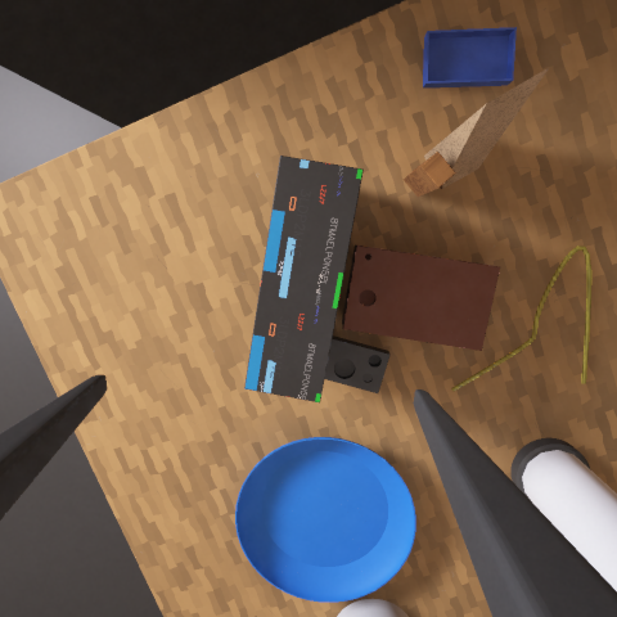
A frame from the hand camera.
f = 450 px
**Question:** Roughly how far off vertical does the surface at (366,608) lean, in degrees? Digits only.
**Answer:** 15

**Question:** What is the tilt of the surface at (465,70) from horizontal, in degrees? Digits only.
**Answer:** 0

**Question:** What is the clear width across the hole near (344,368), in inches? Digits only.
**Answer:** 1.0

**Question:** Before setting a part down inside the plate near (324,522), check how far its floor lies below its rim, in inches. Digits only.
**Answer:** 1.0

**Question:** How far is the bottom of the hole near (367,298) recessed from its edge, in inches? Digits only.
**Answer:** 0.4

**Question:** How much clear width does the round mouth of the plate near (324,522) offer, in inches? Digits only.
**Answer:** 9.0

